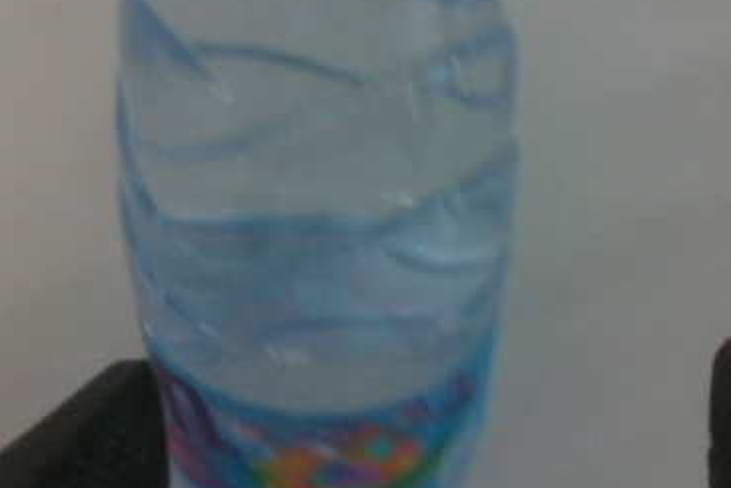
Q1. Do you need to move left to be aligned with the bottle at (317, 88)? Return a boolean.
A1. true

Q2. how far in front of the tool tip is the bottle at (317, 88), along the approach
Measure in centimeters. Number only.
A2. 20.9

